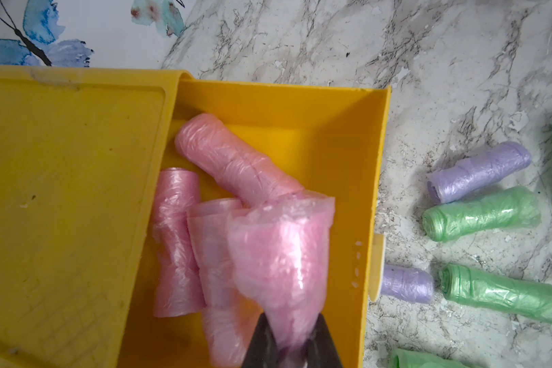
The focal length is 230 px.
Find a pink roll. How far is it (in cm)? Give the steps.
Position in the image: (243, 170)
Endpoints: (220, 186), (251, 146)
Size in pixels = √((251 - 220)² + (186 - 146)²) = 51 px
Real size ≈ 3.7 cm
Depth = focal length × real size / size in pixels = 230 × 3.7 / 51 = 16.7 cm
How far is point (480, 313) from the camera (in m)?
0.27
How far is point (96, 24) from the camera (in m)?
0.34
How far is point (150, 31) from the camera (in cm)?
39.3
